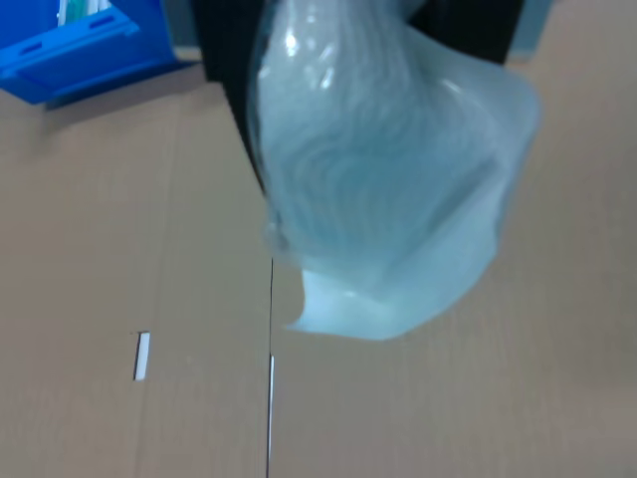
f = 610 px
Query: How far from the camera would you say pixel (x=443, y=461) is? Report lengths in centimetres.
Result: Approximately 26.7 cm
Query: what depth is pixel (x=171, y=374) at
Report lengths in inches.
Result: Approximately 13.4 in
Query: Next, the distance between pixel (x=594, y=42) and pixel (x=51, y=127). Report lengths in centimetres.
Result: Approximately 38.1 cm
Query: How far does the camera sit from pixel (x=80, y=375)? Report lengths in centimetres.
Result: Approximately 36.3 cm
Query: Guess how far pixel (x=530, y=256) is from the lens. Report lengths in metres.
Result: Approximately 0.290 m
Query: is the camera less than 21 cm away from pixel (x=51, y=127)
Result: No
